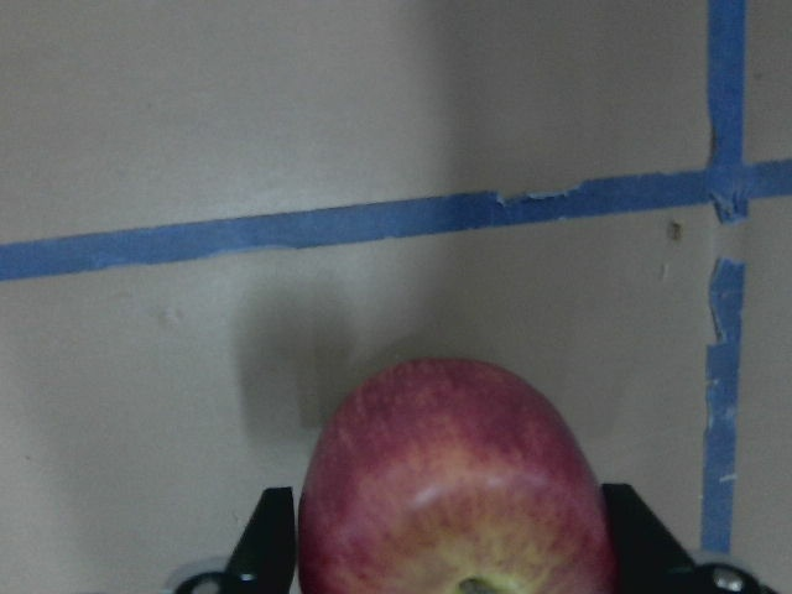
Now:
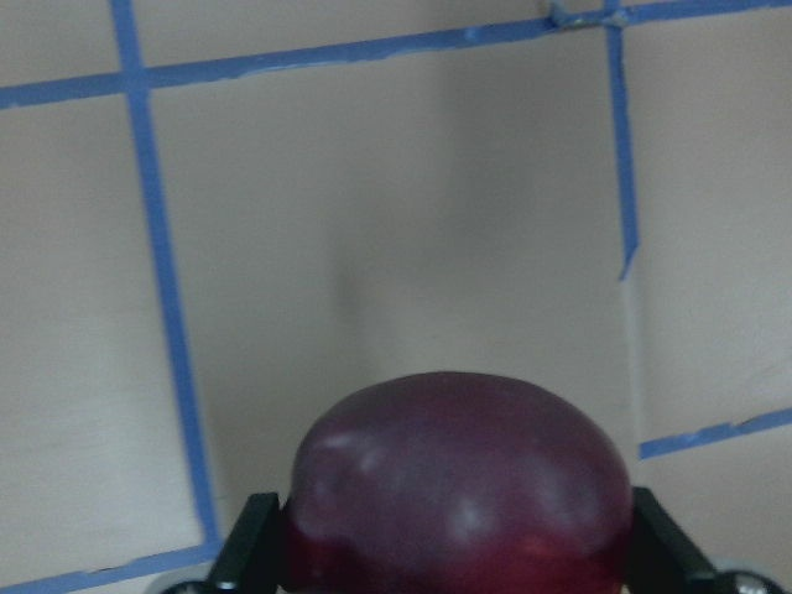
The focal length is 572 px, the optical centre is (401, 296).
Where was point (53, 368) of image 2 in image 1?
out of view
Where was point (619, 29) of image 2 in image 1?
out of view
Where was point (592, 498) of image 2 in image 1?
moved
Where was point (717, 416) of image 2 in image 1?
out of view
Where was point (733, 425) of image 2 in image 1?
out of view
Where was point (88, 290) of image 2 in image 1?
out of view
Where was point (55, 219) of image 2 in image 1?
out of view
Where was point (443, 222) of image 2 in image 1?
out of view
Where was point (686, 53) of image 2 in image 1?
out of view
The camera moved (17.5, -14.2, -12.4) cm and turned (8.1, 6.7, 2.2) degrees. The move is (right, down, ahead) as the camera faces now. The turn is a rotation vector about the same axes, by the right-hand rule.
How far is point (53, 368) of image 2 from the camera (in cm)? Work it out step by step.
In image 1: out of view, so can't triangulate
Depth by eye ≈ 27.7 cm
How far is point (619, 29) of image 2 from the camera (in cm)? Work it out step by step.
In image 1: out of view, so can't triangulate
Depth by eye ≈ 30.2 cm
